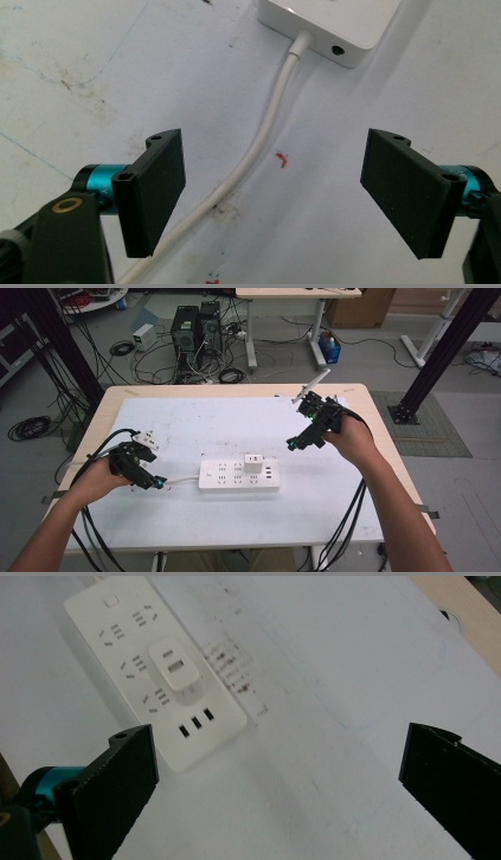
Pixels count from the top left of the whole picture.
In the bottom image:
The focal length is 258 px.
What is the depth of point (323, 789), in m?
0.27
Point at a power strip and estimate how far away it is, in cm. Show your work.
Location: (147, 665)
Opposite edges: (119, 689), (192, 641)
Size in the image = √((192 − 119)² + (689 − 641)²) = 87 px
Actual size ≈ 8.5 cm
Depth = focal length × actual size ÷ size in the image = 258 × 8.5 ÷ 87 = 25.2 cm
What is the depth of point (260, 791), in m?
0.26
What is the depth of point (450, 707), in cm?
29.7
